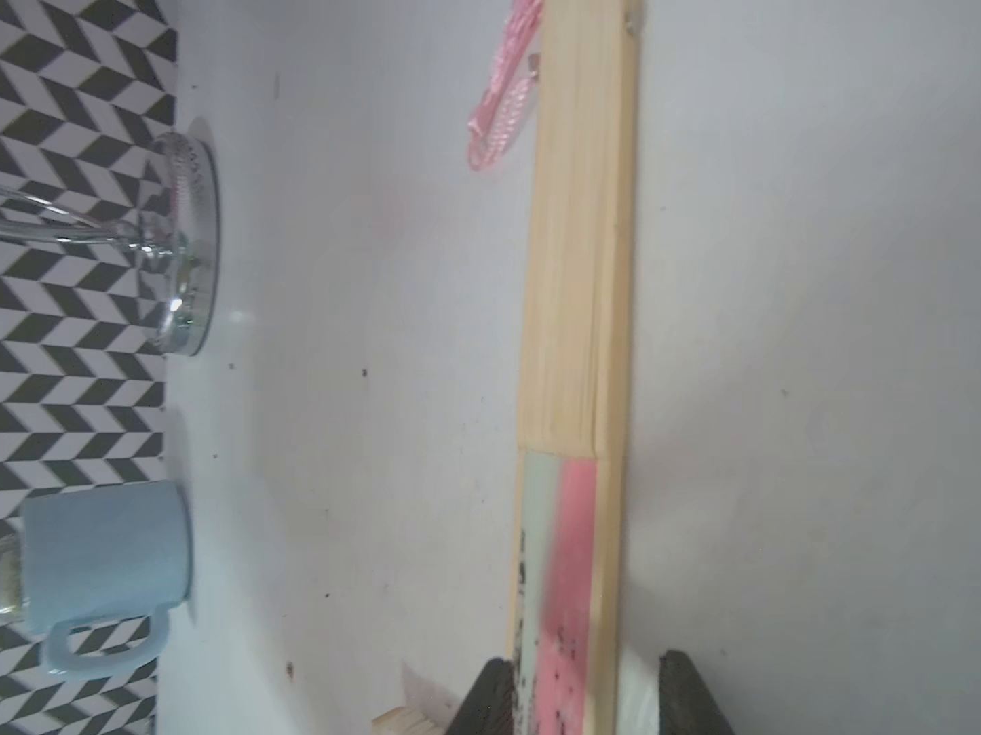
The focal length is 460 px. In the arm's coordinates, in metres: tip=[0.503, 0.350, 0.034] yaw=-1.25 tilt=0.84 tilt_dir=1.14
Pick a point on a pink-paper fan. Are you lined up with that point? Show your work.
Pink-paper fan: at (577, 281)
Spot straight below the gripper: (574, 668)
Error right in the picture ≈ 0.001 m
Error up in the picture ≈ 0.080 m
Picture right, in the arm's axes = (cos(yaw), sin(yaw)) = (cos(-1.25), sin(-1.25)) = (0.315, -0.949)
Picture up, in the arm's axes = (-sin(yaw), cos(yaw)) = (0.949, 0.315)
Move = error right × picture right + error up × picture up = 0.001 × (0.315, -0.949) + 0.080 × (0.949, 0.315) = (0.076, 0.024) m
Target = tip + move = (0.503, 0.350) + (0.076, 0.024) = (0.579, 0.374) m
Distance to move = √(0.076² + 0.024²) = 0.080 m
Lined up (within 0.02 m)? 0.080 ≥ 0.02, so no
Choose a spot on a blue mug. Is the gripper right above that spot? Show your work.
Blue mug: at (104, 549)
Spot straight below the gripper: (574, 668)
Error right in the picture ≈ -0.397 m
Error up in the picture ≈ -0.026 m (as if seen from straight overhead; perspective puts the point's pixel above the landing spot)
Picture right, in the arm's axes = (cos(yaw), sin(yaw)) = (cos(-1.25), sin(-1.25)) = (0.315, -0.949)
Picture up, in the arm's axes = (-sin(yaw), cos(yaw)) = (0.949, 0.315)
Move = error right × picture right + error up × picture up = -0.397 × (0.315, -0.949) + (-0.026) × (0.949, 0.315) = (-0.150, 0.369) m
Target = tip + move = (0.503, 0.350) + (-0.150, 0.369) = (0.353, 0.719) m
Distance to move = √((-0.150)² + 0.369²) = 0.398 m
Lined up (within 0.02 m)? 0.398 ≥ 0.02, so no
